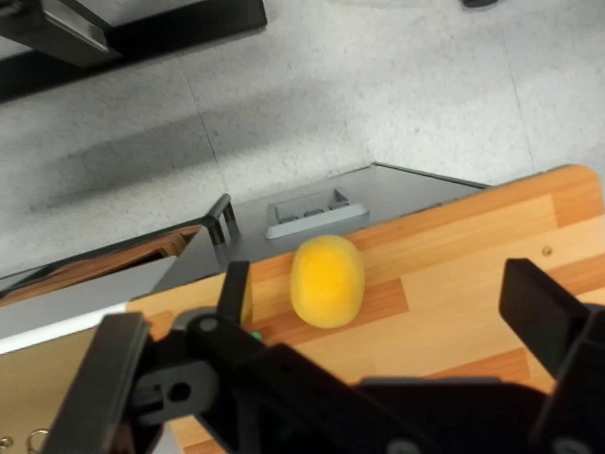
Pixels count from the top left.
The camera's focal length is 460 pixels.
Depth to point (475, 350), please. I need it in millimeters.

approximately 398 millimeters

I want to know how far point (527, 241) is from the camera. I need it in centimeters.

approximately 38.2 centimeters

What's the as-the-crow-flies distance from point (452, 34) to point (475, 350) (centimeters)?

approximately 72.5 centimeters

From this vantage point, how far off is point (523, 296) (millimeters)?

approximately 150 millimeters

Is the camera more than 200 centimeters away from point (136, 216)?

nope

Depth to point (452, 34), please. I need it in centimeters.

approximately 91.6 centimeters

